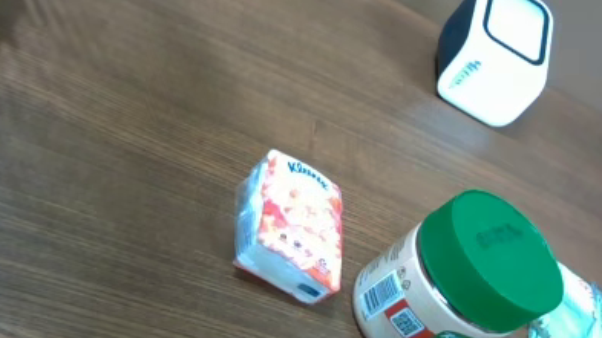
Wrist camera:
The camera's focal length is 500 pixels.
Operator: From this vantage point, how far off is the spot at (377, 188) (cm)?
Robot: Estimated at 36.6cm.
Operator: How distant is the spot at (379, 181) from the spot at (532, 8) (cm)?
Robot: Close to 28.1cm.
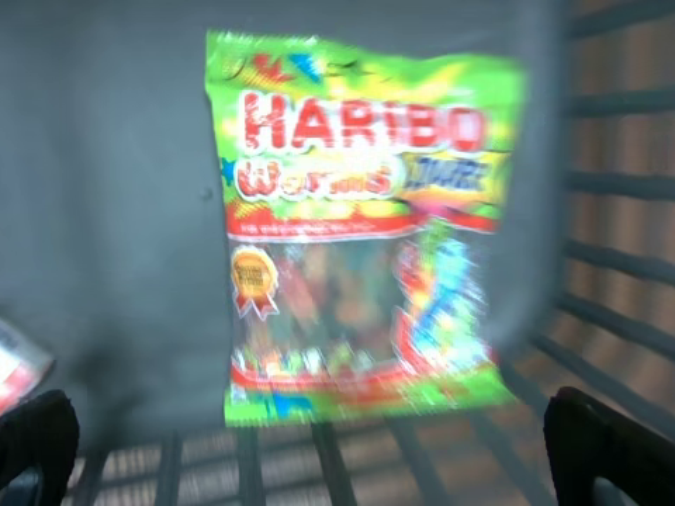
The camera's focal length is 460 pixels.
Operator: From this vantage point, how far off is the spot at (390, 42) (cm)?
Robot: Estimated at 21.1cm.
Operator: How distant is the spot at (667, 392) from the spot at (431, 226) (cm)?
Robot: Close to 12.1cm.
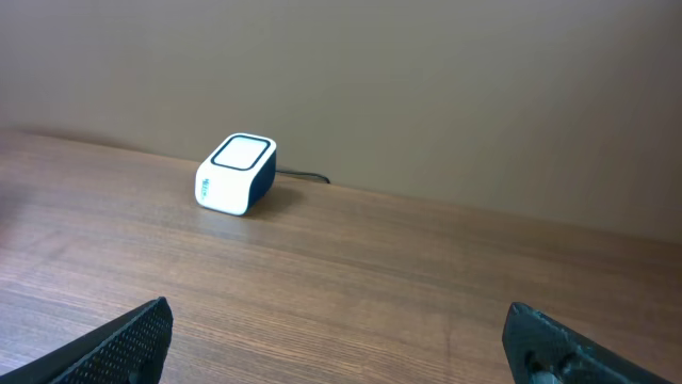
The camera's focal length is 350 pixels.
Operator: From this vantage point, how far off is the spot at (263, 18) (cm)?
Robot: Estimated at 55.6cm.
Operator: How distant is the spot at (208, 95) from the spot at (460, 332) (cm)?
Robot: Close to 55.7cm.
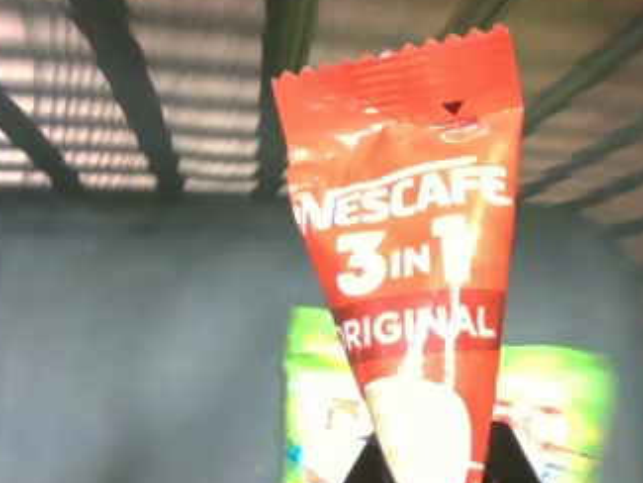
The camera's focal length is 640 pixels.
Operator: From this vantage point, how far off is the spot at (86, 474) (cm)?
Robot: Estimated at 27.3cm.
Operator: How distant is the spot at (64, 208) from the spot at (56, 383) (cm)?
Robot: Close to 6.9cm.
